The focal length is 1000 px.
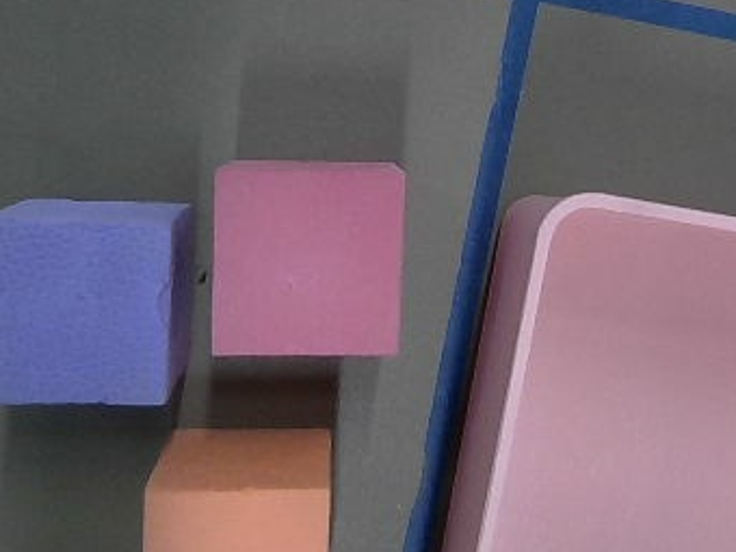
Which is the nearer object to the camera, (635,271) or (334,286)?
(334,286)

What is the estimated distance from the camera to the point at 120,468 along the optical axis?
388 mm

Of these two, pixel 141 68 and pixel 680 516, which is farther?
pixel 680 516

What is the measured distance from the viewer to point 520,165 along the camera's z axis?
14.77 inches

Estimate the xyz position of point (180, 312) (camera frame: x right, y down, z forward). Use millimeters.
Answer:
(-64, 12, 348)

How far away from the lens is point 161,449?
38.7 cm

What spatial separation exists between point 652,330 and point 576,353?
31 mm

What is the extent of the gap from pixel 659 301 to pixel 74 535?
23.9cm

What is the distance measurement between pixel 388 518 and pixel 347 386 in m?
0.055

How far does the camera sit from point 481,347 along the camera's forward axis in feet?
1.209

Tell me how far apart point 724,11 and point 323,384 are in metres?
0.208

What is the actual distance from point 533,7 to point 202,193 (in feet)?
0.464

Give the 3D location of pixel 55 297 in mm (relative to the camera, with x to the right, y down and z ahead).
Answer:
(-97, 6, 316)

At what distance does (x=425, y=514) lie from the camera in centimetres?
39.8

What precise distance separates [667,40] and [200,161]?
0.182 metres

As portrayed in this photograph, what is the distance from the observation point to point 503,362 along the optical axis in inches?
11.90

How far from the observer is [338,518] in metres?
0.397

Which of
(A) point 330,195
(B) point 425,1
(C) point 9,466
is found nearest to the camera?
(A) point 330,195

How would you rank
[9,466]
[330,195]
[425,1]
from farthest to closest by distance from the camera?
[9,466] > [425,1] > [330,195]

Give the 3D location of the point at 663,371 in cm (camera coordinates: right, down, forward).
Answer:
(11.5, 3.7, 38.8)

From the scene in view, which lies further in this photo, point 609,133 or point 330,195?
point 609,133

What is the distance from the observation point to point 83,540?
39.2 centimetres

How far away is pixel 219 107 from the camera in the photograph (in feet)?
1.201
